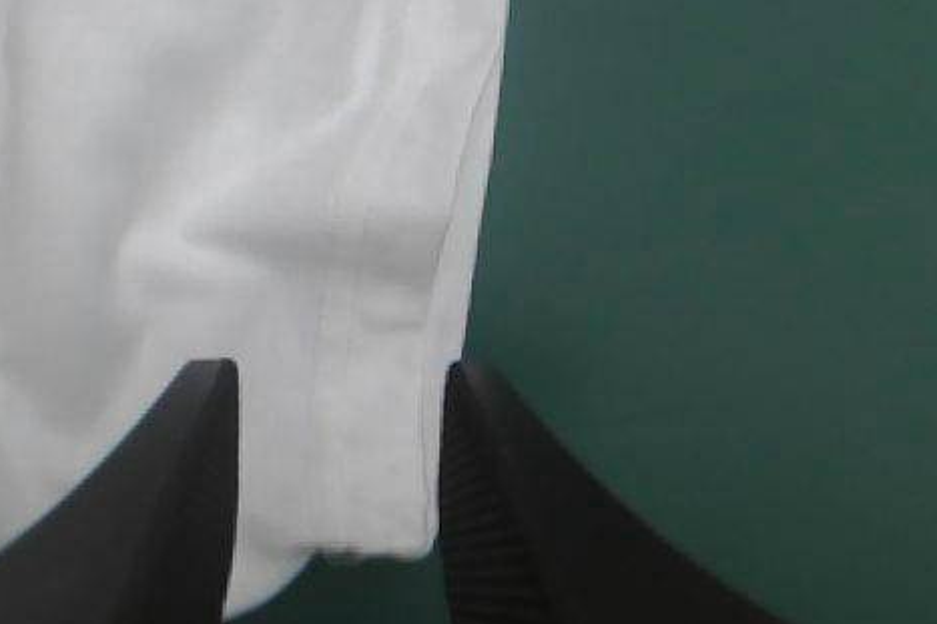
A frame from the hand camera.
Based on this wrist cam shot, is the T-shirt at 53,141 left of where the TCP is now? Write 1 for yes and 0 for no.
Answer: 1
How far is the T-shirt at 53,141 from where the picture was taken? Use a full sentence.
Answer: The T-shirt at 53,141 is at a depth of 20.1 centimeters.
